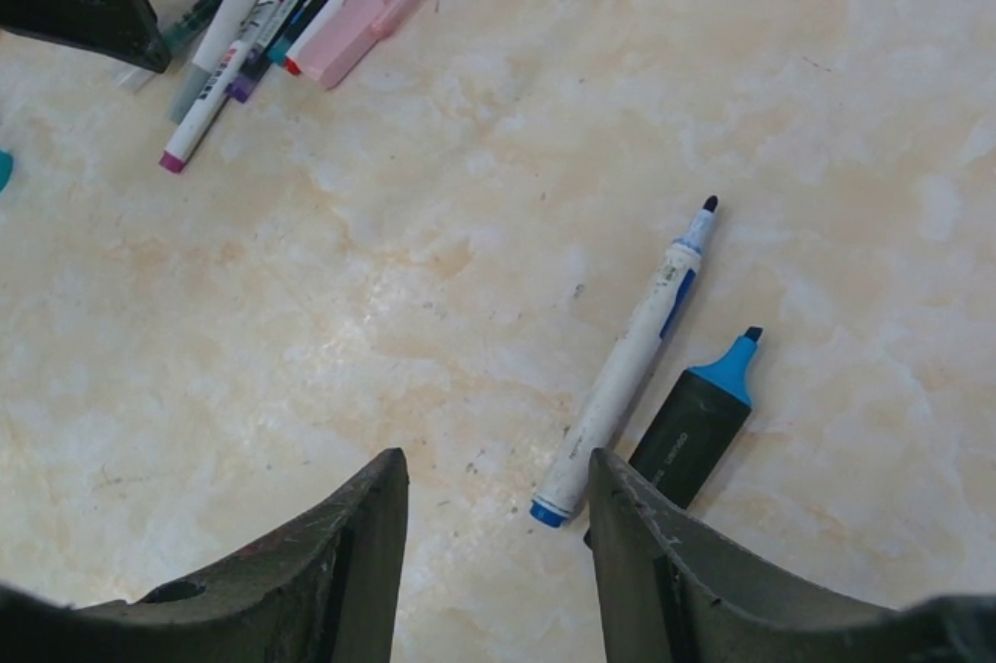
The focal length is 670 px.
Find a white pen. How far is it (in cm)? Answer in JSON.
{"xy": [558, 499], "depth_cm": 24.4}
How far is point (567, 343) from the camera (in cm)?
26.7
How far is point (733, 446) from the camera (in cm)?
24.4
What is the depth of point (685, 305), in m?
0.258
